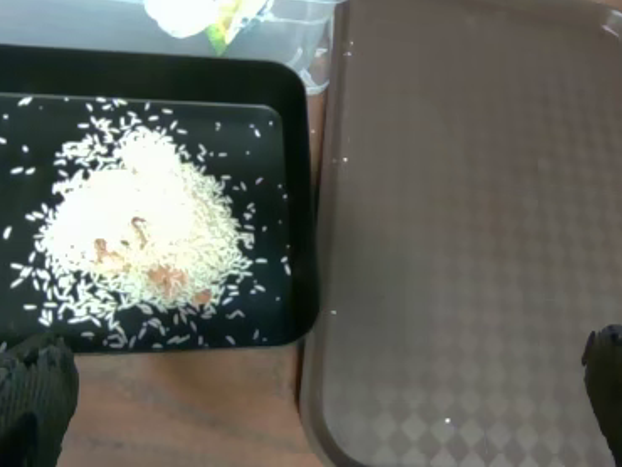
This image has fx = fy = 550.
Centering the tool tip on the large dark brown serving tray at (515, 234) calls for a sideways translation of thirteen centimetres to the right.
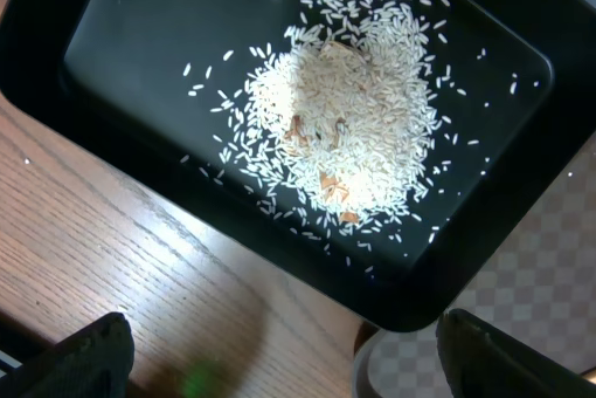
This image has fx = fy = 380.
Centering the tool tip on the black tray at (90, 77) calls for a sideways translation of eleven centimetres to the left.
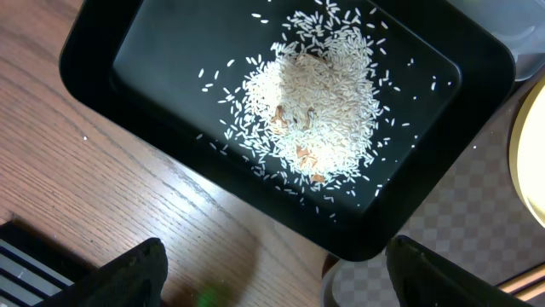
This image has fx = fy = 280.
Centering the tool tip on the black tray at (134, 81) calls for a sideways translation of eleven centimetres to the left.
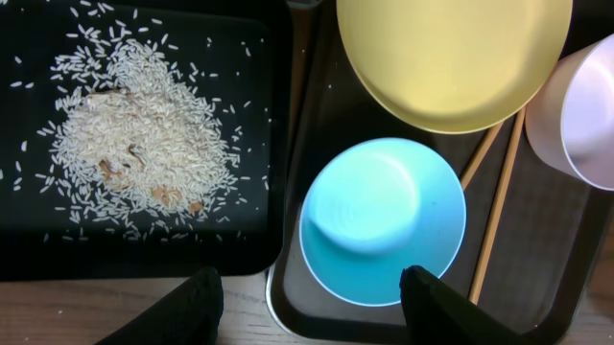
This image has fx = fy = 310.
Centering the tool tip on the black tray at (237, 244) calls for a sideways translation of six centimetres to the left.
